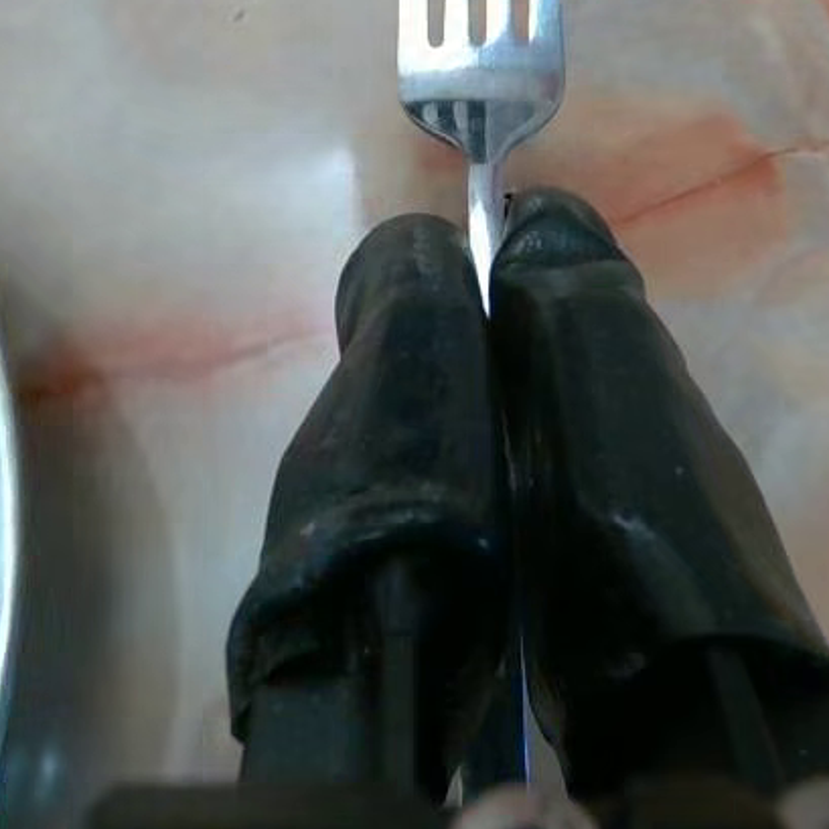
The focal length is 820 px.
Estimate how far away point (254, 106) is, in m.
0.152
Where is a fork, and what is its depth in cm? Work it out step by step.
Location: (483, 71)
Edge pixels: (400, 92), (562, 92)
Apparent span = 562 - 400 = 162 px
Real span ≈ 2.5 cm
Depth = focal length * real span / apparent span = 820 * 2.5 / 162 = 12.7 cm
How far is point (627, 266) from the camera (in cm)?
8.8
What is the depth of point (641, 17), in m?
0.165
